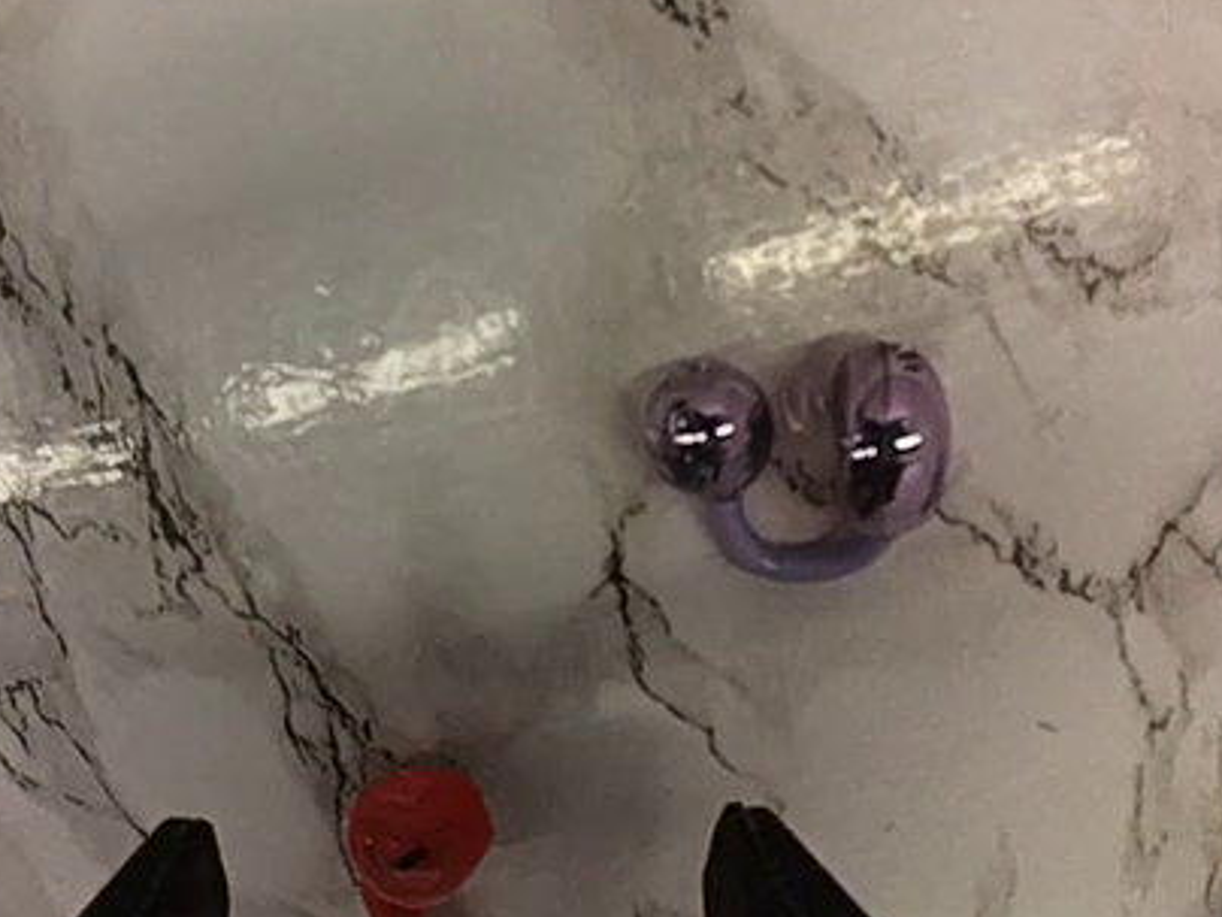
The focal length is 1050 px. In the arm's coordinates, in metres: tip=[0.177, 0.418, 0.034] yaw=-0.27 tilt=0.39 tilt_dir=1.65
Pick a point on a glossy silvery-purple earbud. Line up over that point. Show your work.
Glossy silvery-purple earbud: pixel (887, 440)
Going straight down, the gripper lands at: (489, 793)
Error right in the image ~ 0.038 m
Error up in the image ~ 0.043 m
Image right, in the arm's axes = (cos(yaw), sin(yaw)) = (cos(-0.27), sin(-0.27)) = (0.964, -0.267)
Image up, in the arm's axes = (-sin(yaw), cos(yaw)) = (0.267, 0.964)
Move = error right * image right + error up * image up = 0.038 * (0.964, -0.267) + 0.043 * (0.267, 0.964) = (0.048, 0.031) m
New position = tip + move = (0.177, 0.418) + (0.048, 0.031) = (0.225, 0.449) m
Length of the move = sqrt(0.048**2 + 0.031**2) = 0.057 m
Lined up before moving (within 0.02 m)? 0.057 >= 0.02, so no
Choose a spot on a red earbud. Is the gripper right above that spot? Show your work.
Red earbud: pixel (418, 839)
Going straight down, the gripper lands at: (489, 793)
Error right in the image ~ -0.008 m
Error up in the image ~ -0.005 m
Image right, in the arm's axes = (cos(yaw), sin(yaw)) = (cos(-0.27), sin(-0.27)) = (0.964, -0.267)
Image up, in the arm's axes = (-sin(yaw), cos(yaw)) = (0.267, 0.964)
Move = error right * image right + error up * image up = -0.008 * (0.964, -0.267) + (-0.005) * (0.267, 0.964) = (-0.009, -0.003) m
New position = tip + move = (0.177, 0.418) + (-0.009, -0.003) = (0.168, 0.415) m
Length of the move = sqrt((-0.009)**2 + (-0.003)**2) = 0.009 m
Lined up (within 0.02 m)? 0.009 < 0.02, so yes
